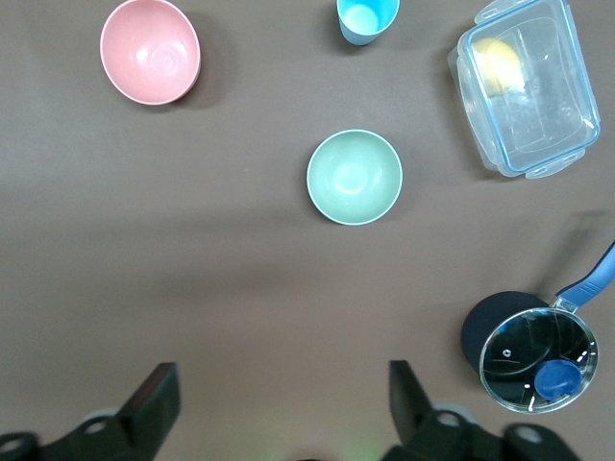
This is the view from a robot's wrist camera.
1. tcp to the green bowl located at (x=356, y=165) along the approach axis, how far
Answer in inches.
16 in
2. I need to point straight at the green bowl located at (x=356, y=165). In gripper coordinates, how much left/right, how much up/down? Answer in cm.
8 cm right, 11 cm up
